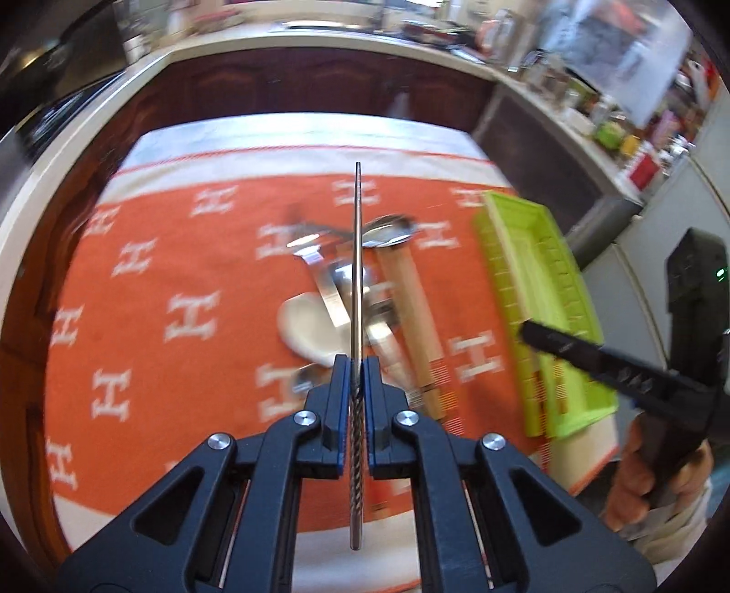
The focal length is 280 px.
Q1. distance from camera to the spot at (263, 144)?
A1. 14.3 inches.

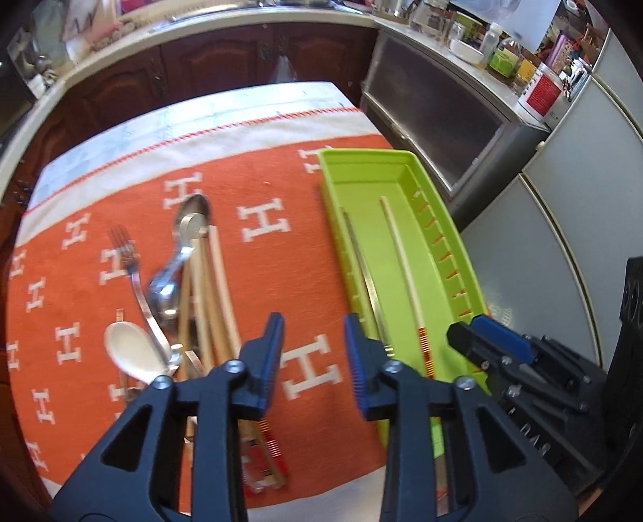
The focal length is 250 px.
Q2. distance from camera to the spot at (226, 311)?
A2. 7.8 inches.

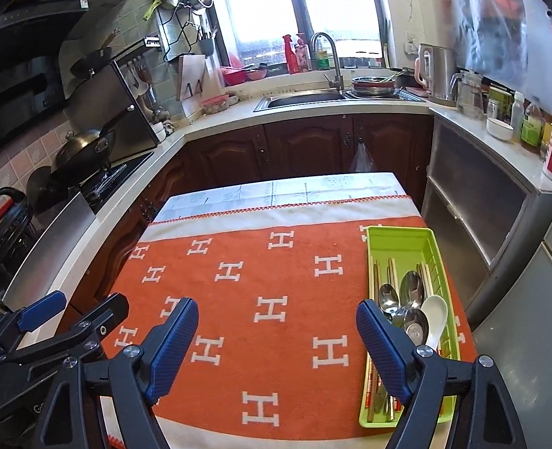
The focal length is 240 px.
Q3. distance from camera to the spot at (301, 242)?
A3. 18.3 inches.

